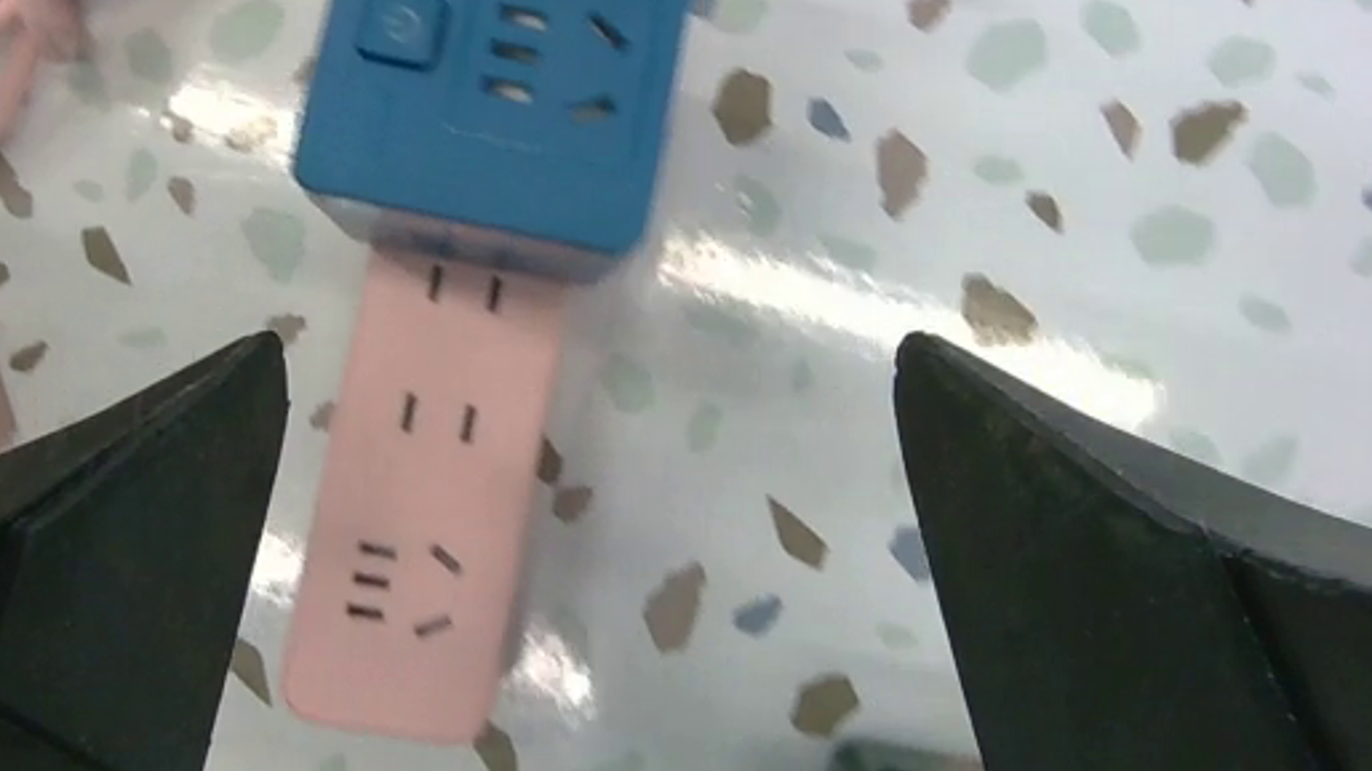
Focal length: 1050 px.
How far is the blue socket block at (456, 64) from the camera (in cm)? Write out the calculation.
Real span: about 5.7 cm
Endpoints: (325, 37), (667, 109)
Span in pixels = sqrt((667 - 325)^2 + (109 - 37)^2) = 349 px
Distance from the camera = focal length * real span / span in pixels = 1050 * 5.7 / 349 = 17.1 cm
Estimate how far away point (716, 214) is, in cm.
25.5
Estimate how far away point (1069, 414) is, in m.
0.109
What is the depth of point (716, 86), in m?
0.260
